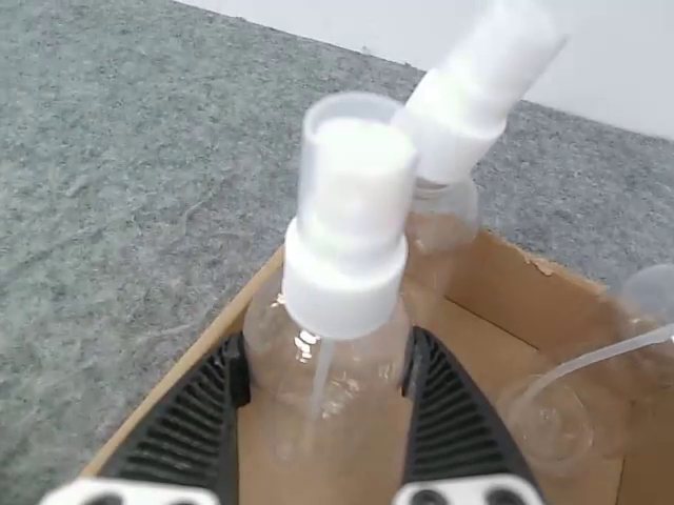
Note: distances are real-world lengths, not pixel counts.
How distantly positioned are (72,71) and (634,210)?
1.140 ft

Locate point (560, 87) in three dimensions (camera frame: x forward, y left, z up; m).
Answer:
(0.312, -0.140, 0.109)

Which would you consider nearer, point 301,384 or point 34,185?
point 301,384

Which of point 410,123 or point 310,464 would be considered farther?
point 310,464

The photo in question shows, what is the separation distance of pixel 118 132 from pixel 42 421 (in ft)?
0.523

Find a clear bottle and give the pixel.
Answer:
(328, 359)

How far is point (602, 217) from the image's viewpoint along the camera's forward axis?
271mm

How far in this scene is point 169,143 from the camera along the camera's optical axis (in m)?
0.267

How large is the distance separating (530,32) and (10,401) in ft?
0.692

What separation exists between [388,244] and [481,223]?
0.196m

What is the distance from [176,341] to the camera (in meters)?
0.201

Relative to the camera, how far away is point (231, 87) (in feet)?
0.985

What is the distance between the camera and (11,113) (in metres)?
0.267

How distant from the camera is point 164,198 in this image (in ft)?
0.801

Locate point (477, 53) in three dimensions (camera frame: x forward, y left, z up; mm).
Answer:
(98, -27, 41)

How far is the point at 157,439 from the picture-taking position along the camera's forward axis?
0.082m

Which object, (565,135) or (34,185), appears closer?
(34,185)

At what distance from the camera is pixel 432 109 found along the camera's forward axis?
106 mm
